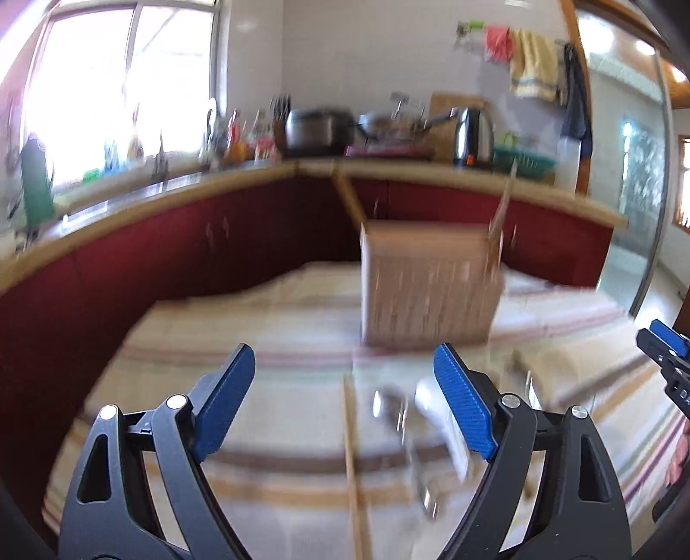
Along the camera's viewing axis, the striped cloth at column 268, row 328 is 374 mm out.
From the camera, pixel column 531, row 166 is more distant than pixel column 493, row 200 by 109 mm.
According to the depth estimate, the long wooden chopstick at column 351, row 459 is 201 mm from the camera.
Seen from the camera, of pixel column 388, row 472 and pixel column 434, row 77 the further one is pixel column 434, row 77.
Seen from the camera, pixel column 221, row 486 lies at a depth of 164 mm.
